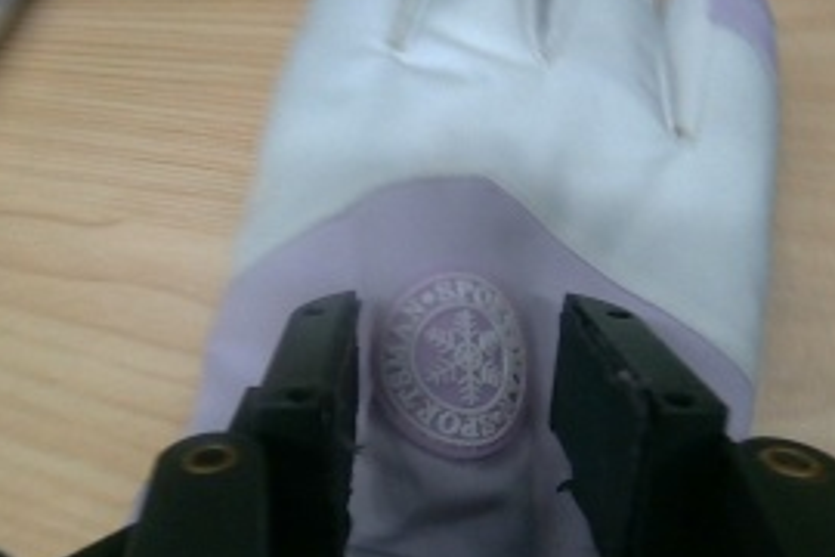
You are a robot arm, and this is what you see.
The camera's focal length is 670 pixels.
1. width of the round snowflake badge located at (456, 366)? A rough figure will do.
2 centimeters
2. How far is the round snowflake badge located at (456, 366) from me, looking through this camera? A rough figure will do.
10 centimeters
